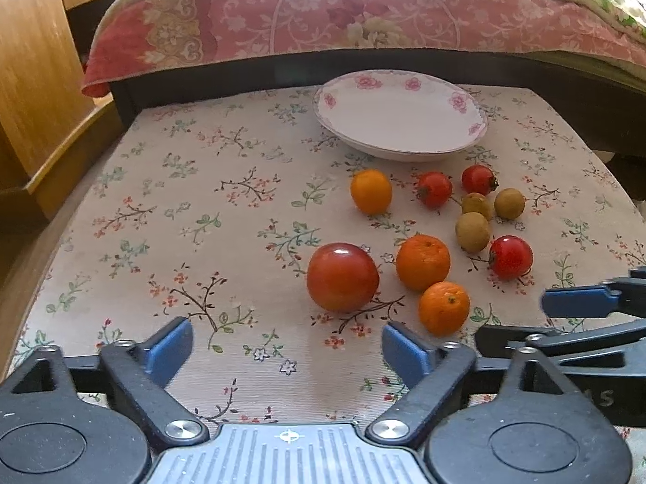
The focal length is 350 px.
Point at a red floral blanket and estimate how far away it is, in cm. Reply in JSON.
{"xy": [337, 17], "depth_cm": 36.8}
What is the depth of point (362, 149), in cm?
28.6
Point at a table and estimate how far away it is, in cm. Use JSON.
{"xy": [196, 209], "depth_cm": 28.9}
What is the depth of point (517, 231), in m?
0.242
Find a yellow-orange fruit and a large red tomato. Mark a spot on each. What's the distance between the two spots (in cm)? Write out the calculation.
Yellow-orange fruit: at (371, 191), depth ≈ 25.2 cm
Large red tomato: at (342, 276), depth ≈ 19.2 cm
Offset in the image plane ≈ 6.5 cm
Depth offset = 25.2 - 19.2 = 6.0 cm
Distance = √(offset in the image plane² + depth offset²) = √(6.5² + 6.0²) = 8.8 cm
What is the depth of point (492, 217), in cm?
24.4
